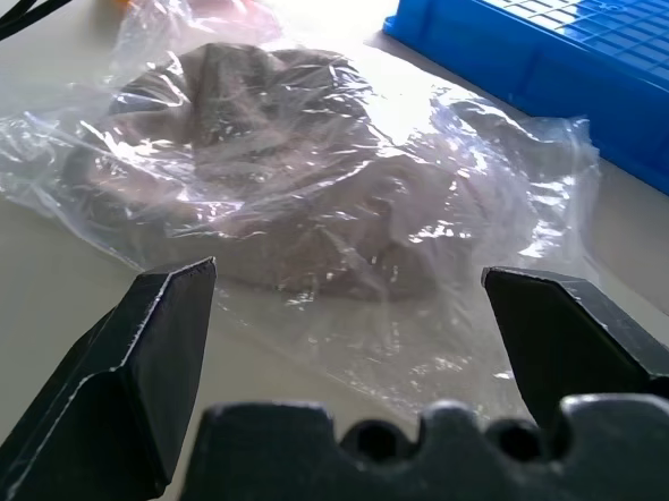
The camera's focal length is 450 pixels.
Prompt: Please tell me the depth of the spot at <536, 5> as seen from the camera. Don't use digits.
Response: Fifteen inches.

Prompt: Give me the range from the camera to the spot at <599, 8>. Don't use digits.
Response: Fifteen inches.

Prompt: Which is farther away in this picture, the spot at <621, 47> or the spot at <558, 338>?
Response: The spot at <621, 47>.

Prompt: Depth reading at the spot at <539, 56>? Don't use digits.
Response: Thirteen inches.

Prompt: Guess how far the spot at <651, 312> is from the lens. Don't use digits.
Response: Nine inches.

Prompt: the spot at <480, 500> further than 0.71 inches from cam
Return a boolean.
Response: True

